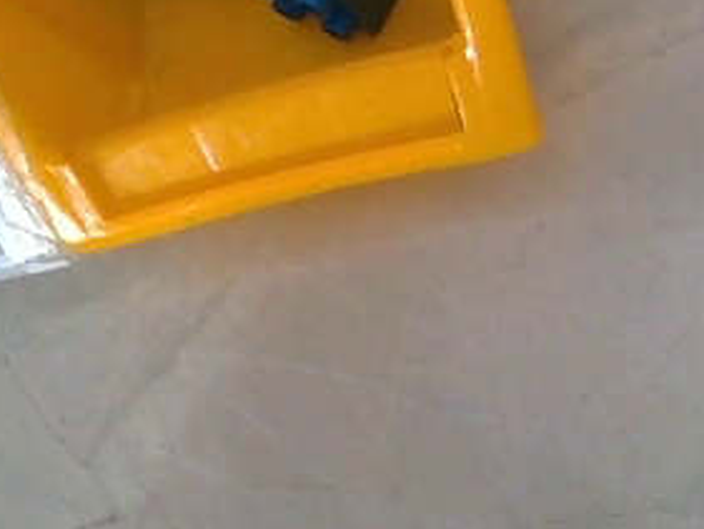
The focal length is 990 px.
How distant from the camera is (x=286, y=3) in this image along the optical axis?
24.6 centimetres

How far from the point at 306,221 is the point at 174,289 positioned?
42 mm

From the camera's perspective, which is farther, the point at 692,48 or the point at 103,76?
the point at 103,76

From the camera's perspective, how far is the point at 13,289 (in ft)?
0.946

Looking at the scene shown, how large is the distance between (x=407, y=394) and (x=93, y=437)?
0.089 m

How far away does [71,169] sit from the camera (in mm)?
228

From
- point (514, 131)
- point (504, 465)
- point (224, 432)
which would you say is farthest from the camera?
point (224, 432)

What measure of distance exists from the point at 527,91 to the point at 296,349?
0.298 feet

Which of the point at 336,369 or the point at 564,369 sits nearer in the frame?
the point at 564,369

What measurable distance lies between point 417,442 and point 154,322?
0.081m

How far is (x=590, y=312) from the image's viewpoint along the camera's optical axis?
226mm

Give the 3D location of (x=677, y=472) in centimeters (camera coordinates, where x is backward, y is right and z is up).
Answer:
(-21.3, 7.0, -4.4)

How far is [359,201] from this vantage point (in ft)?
0.829

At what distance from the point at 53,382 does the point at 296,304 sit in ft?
0.250

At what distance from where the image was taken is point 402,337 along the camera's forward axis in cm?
24.2

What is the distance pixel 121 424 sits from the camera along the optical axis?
10.50 inches

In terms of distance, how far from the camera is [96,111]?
9.87 inches

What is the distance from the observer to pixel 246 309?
0.849 ft

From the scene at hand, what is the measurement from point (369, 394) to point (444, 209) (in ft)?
0.161

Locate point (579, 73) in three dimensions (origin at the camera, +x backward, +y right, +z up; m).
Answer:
(-0.237, 0.055, 0.046)

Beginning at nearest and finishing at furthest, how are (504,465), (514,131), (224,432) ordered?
(514,131), (504,465), (224,432)

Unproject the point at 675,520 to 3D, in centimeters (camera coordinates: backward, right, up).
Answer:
(-21.2, 6.8, -5.4)

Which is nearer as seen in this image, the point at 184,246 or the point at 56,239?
the point at 56,239
